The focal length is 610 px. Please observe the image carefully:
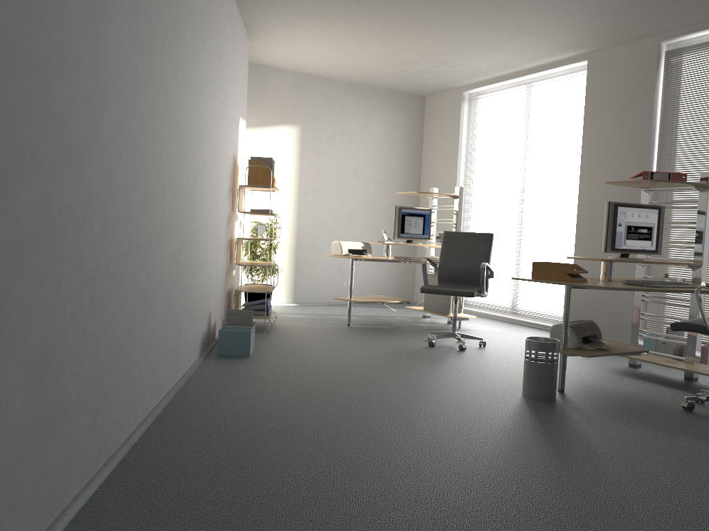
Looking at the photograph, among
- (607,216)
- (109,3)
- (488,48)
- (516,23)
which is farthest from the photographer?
(488,48)

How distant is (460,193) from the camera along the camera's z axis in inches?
272

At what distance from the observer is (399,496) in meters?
2.32

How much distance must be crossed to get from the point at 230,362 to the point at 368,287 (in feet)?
14.2

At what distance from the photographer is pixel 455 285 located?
5.82 m

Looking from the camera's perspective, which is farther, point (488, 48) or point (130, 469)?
point (488, 48)

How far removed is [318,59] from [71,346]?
5866 mm

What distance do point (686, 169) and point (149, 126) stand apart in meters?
4.85

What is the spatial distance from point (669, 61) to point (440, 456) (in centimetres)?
483

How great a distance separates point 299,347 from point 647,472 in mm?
3022

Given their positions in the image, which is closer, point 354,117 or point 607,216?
point 607,216

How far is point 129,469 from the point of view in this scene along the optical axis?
244 centimetres

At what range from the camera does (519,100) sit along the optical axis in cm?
754

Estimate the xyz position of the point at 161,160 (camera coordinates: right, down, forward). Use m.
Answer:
(-0.97, -0.53, 3.09)

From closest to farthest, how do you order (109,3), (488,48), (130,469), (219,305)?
(109,3) → (130,469) → (219,305) → (488,48)

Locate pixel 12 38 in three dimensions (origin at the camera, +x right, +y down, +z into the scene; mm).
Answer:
(-858, -571, 1541)

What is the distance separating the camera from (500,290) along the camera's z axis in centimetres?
777

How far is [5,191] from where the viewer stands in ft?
5.06

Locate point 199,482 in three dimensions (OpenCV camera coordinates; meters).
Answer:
(-0.59, 0.83, 2.36)

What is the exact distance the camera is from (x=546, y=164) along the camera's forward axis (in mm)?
7160

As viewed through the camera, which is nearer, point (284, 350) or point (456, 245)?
point (284, 350)

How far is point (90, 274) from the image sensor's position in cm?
216

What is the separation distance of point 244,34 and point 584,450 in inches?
201
